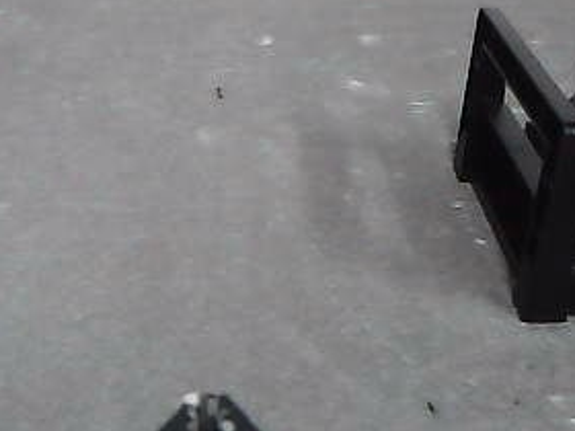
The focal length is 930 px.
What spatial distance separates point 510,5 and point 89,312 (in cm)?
41.5

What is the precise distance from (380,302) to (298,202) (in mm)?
78

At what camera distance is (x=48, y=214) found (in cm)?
39.6

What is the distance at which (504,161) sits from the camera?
1.271ft

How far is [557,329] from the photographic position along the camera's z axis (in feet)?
1.13

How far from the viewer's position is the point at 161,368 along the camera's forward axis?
314mm

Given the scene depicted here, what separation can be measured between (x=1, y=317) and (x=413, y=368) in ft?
0.49

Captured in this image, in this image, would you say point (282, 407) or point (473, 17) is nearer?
point (282, 407)

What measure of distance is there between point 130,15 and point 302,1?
11.9 cm

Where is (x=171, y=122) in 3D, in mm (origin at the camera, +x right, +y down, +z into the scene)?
(-60, -48, 478)

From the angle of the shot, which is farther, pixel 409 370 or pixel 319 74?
pixel 319 74

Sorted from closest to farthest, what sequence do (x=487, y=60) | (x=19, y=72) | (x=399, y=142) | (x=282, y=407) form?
1. (x=282, y=407)
2. (x=487, y=60)
3. (x=399, y=142)
4. (x=19, y=72)

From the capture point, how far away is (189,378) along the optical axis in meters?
0.31

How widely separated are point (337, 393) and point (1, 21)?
400 millimetres

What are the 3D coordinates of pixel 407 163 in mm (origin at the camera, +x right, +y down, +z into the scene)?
(56, -25, 447)

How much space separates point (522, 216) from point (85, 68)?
11.14 inches

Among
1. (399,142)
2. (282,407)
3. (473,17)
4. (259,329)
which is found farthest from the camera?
(473,17)

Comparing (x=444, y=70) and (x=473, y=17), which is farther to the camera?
(x=473, y=17)

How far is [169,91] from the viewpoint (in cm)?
51.1

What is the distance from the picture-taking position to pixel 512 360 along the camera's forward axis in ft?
1.07

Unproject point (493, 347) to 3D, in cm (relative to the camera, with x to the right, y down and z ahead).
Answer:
(7.2, 4.6, 33.3)

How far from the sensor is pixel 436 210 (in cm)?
41.2

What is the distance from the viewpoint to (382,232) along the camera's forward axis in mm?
394
